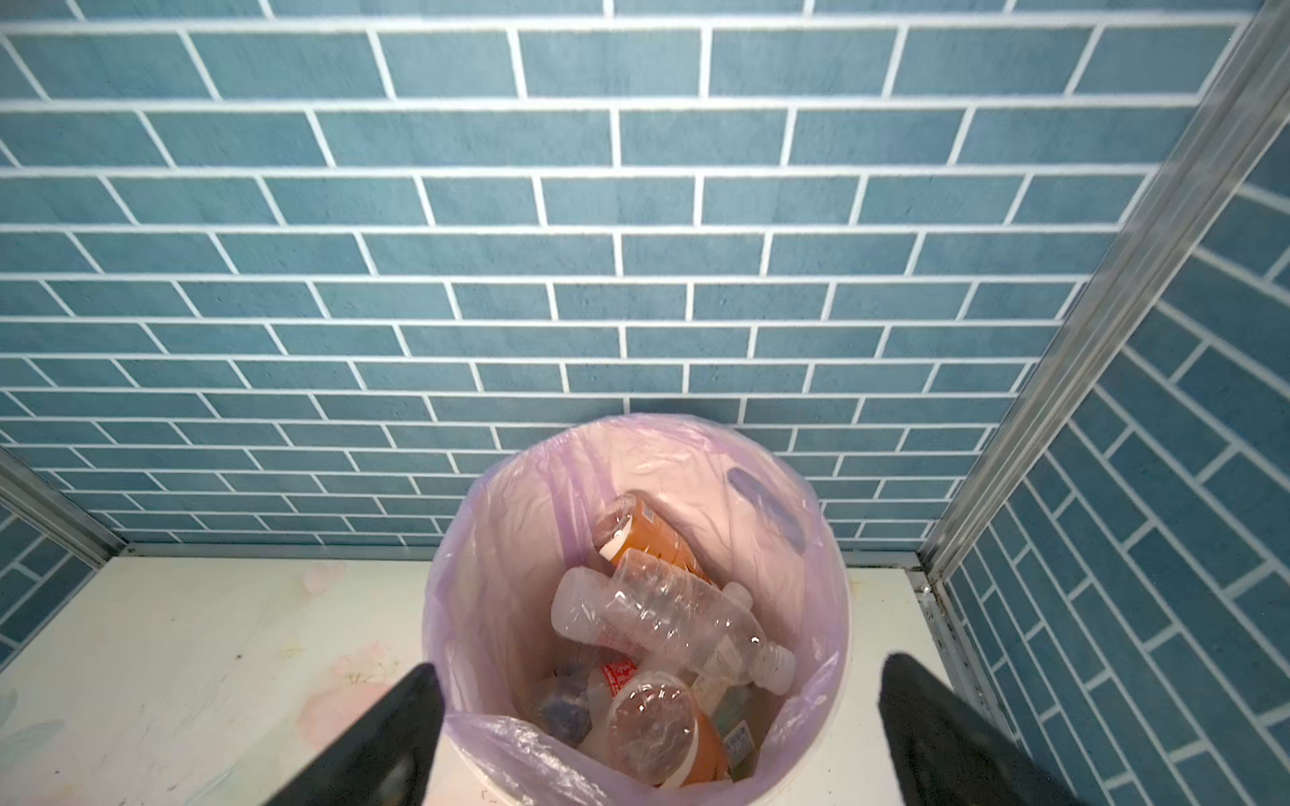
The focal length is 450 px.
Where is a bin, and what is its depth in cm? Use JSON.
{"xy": [727, 494], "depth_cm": 40.4}
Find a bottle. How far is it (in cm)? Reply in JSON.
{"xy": [669, 611], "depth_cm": 35.8}
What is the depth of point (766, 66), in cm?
30.5
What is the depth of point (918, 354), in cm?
44.0
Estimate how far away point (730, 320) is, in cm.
42.7
